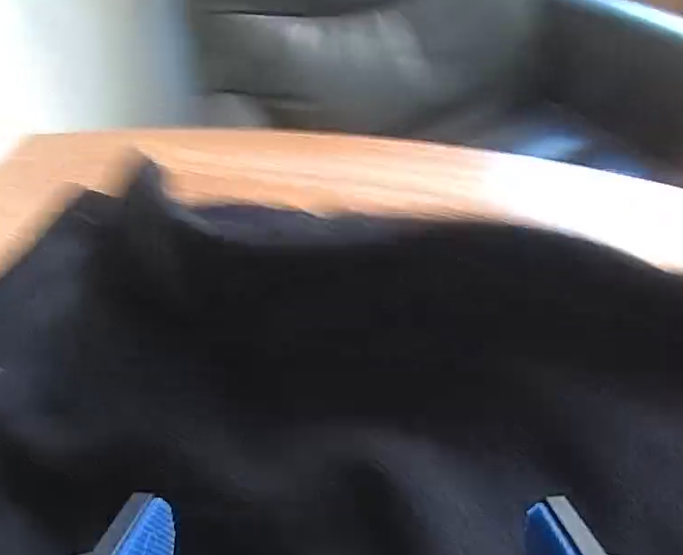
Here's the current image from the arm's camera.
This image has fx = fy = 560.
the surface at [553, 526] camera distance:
9.2 cm
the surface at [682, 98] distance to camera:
61.5 cm
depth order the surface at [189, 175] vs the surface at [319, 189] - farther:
the surface at [189, 175]
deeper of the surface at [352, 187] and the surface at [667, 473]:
the surface at [352, 187]
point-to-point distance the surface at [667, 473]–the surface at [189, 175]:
39.1 cm
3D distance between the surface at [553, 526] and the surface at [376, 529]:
9.7 cm
